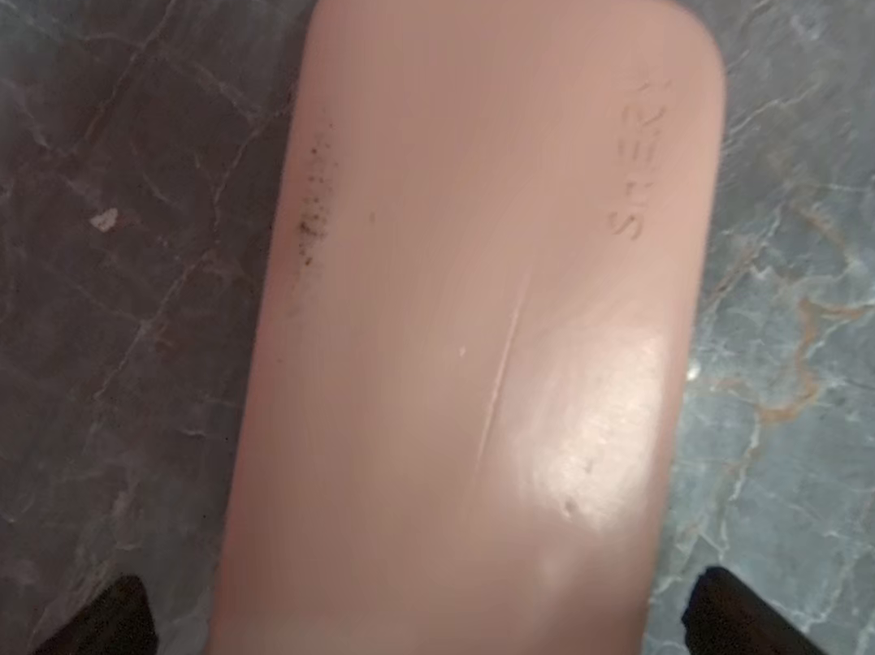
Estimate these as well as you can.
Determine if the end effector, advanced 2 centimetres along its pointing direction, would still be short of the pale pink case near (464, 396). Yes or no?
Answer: No
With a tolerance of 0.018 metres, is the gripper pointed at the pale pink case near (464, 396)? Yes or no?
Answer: No
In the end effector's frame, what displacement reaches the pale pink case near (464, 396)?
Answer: 0.7 centimetres to the right, 3.4 centimetres up, 0.9 centimetres forward
